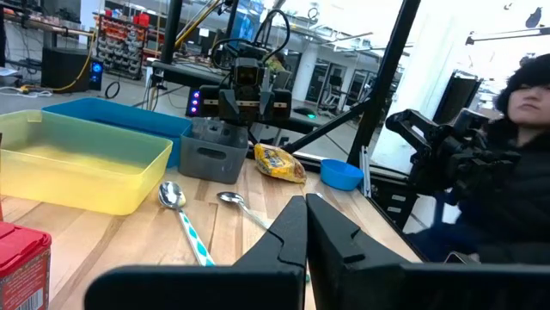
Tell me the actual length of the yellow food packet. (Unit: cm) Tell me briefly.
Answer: My estimate is 12.5 cm.
